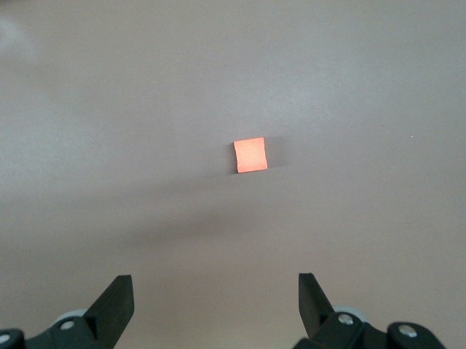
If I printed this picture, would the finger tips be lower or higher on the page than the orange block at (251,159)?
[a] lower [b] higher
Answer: a
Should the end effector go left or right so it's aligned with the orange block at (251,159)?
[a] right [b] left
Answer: a
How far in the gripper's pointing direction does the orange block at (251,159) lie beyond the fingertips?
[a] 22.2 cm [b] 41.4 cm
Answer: b
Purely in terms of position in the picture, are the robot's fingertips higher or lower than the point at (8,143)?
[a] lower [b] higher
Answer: a
